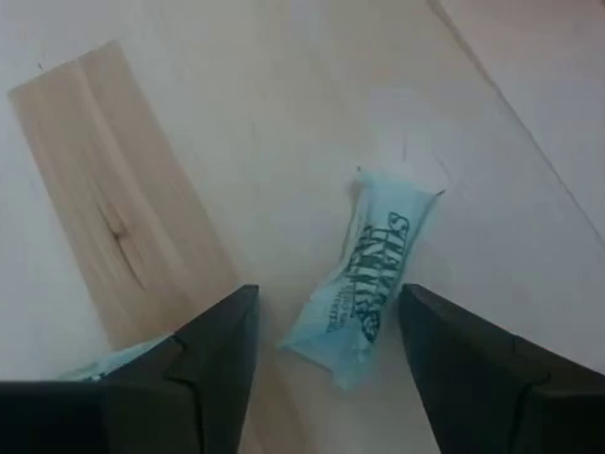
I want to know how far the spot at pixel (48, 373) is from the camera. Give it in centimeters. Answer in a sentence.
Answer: The camera is separated from the spot at pixel (48, 373) by 10.8cm.
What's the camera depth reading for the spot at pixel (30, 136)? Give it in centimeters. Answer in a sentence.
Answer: Seen from the camera, the spot at pixel (30, 136) lies at a depth of 12.1cm.
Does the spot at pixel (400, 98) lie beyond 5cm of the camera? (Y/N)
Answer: Y
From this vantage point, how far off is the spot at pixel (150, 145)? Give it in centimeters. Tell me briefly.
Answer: The depth of the spot at pixel (150, 145) is 12.0cm.
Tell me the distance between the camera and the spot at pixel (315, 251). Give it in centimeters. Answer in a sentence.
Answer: The distance between the lens and the spot at pixel (315, 251) is 11.4cm.
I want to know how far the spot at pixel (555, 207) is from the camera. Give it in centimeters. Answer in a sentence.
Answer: Seen from the camera, the spot at pixel (555, 207) lies at a depth of 11.6cm.
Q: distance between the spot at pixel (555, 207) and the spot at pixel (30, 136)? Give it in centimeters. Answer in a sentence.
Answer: The straight-line distance between the spot at pixel (555, 207) and the spot at pixel (30, 136) is 15.5cm.
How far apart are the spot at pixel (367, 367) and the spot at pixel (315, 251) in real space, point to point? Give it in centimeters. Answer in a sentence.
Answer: A straight line from the spot at pixel (367, 367) to the spot at pixel (315, 251) would be 3.4cm long.
